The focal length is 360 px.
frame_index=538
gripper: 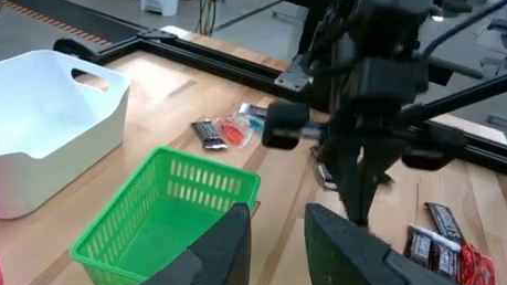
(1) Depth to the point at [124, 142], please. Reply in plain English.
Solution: Judging by eye, the point at [124, 142] is 453 millimeters from the camera.
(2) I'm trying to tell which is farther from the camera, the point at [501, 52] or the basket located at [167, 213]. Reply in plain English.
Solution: From the camera's viewpoint, the farther of the point at [501, 52] and the basket located at [167, 213] is the point at [501, 52].
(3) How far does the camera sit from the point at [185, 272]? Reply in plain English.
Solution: The point at [185, 272] sits 64 millimeters from the camera.
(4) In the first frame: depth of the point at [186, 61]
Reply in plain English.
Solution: The distance between the camera and the point at [186, 61] comes out to 692 millimeters.
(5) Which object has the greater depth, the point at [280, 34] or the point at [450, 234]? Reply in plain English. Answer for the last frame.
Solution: Checking the point at [280, 34] against the point at [450, 234], the farther from the camera turns out to be the point at [280, 34].
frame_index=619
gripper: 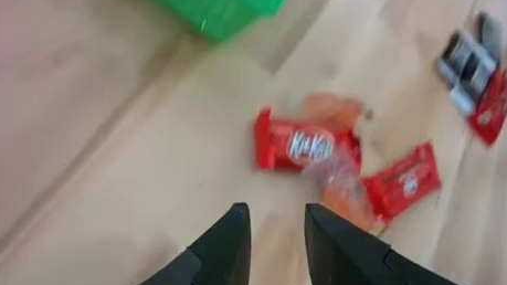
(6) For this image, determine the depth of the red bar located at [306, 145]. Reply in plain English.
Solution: The picture puts the red bar located at [306, 145] at a depth of 226 millimeters.
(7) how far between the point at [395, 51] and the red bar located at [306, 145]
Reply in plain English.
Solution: The segment joining the point at [395, 51] and the red bar located at [306, 145] has a length of 157 millimeters.
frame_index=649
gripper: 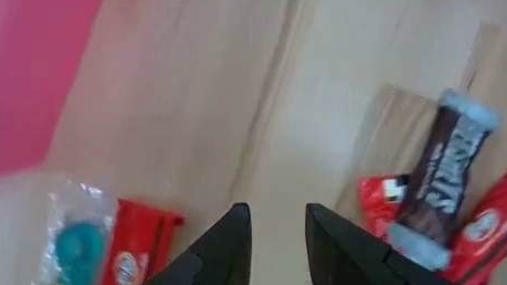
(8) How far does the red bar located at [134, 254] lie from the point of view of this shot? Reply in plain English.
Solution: The z-distance from the camera to the red bar located at [134, 254] is 188 millimeters.
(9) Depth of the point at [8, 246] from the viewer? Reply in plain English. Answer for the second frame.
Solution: The distance from the camera to the point at [8, 246] is 151 millimeters.
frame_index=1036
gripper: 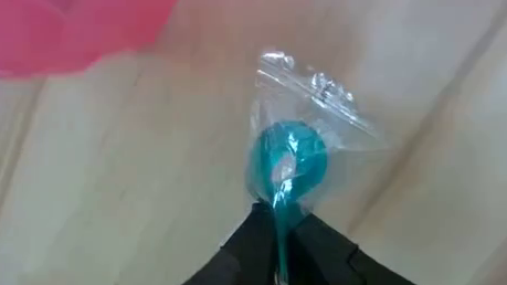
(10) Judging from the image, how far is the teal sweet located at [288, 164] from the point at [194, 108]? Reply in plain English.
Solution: The actual distance between the teal sweet located at [288, 164] and the point at [194, 108] is close to 61 millimeters.
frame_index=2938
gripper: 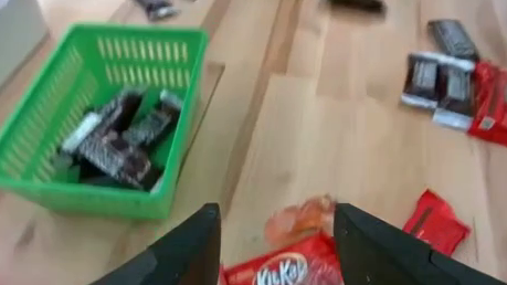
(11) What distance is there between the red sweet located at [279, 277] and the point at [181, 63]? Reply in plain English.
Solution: The distance separating the red sweet located at [279, 277] and the point at [181, 63] is roughly 187 millimeters.
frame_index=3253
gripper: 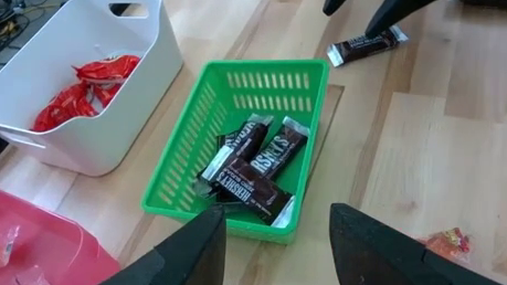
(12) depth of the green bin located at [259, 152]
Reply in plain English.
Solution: Judging by eye, the green bin located at [259, 152] is 305 millimeters from the camera.
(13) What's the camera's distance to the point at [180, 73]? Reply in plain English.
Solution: The point at [180, 73] lies at roughly 421 millimeters from the camera.
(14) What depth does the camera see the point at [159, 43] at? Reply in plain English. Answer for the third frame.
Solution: The camera sees the point at [159, 43] at a depth of 200 millimeters.
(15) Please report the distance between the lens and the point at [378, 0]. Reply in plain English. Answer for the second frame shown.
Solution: The point at [378, 0] is at a depth of 332 millimeters.
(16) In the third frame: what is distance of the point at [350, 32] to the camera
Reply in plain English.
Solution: From where the picture was taken, the point at [350, 32] is about 198 millimeters away.
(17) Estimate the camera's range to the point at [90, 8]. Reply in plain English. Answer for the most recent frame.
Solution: Along the camera's viewing axis, the point at [90, 8] is 432 millimeters out.
